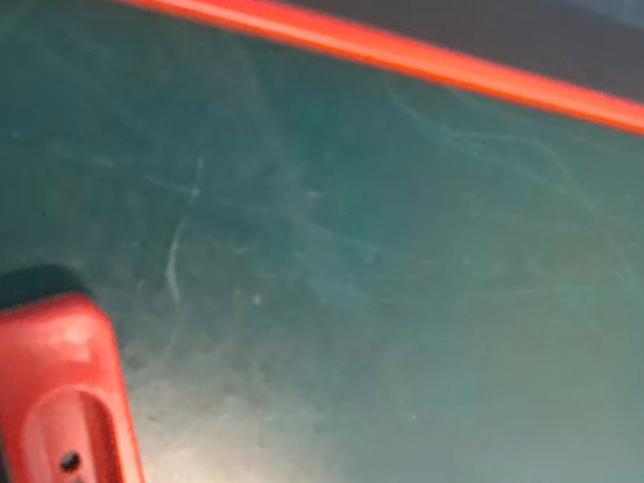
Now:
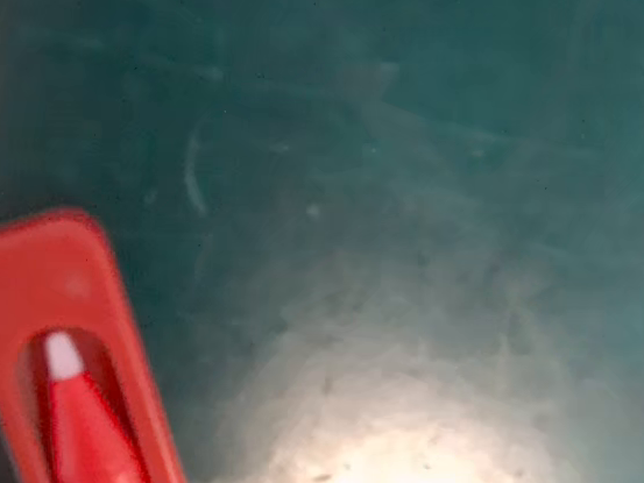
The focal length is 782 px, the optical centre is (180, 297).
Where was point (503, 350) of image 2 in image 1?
[381, 406]
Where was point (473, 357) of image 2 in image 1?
[361, 412]
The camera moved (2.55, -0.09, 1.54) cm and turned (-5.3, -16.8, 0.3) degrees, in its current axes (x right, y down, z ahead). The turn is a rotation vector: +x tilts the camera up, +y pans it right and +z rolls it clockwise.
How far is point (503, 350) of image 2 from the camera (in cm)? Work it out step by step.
Same point in image 1: (381, 406)
Lens distortion: small, but non-square pixels can throw off triangulation
Depth ~ 8.5 cm
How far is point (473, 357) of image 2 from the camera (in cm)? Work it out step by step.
Same point in image 1: (361, 412)
Lens distortion: small, but non-square pixels can throw off triangulation
Depth ~ 8.5 cm
